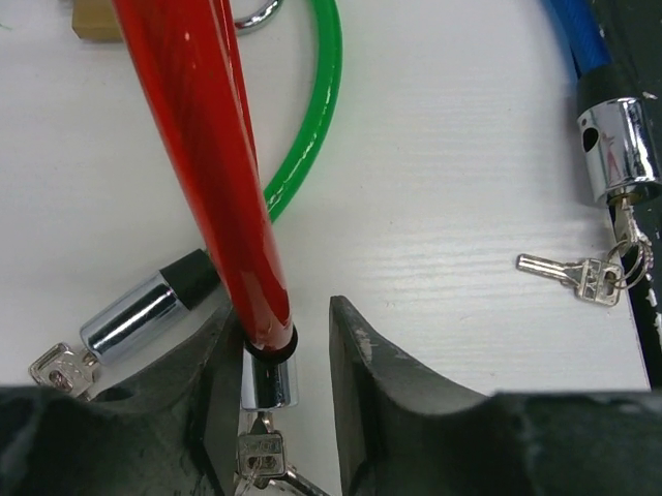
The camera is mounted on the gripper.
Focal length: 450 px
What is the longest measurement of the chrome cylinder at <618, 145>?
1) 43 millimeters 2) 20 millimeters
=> 1
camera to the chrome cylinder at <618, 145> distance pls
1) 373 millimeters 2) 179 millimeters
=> 2
